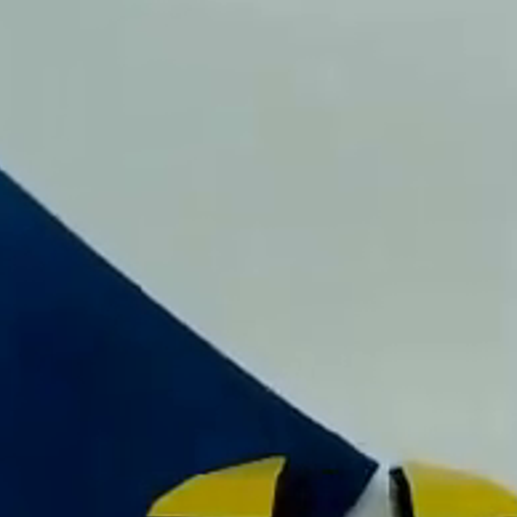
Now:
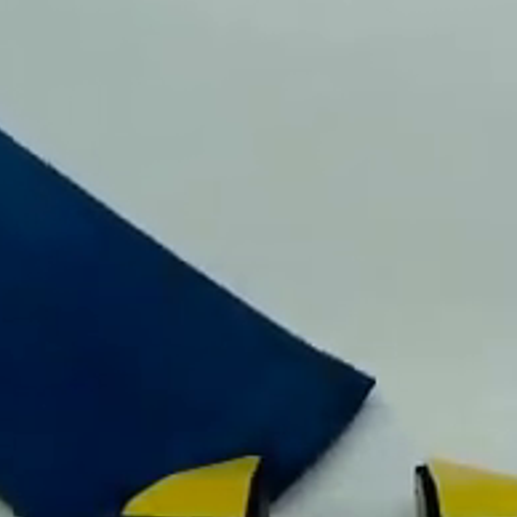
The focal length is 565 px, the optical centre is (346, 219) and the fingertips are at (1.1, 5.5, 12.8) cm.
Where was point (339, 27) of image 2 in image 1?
[335, 29]
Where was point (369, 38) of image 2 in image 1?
[366, 41]
